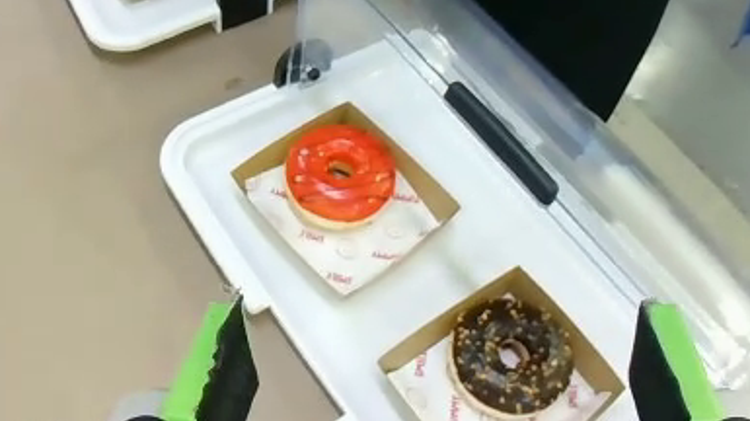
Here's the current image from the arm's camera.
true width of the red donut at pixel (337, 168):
86 mm
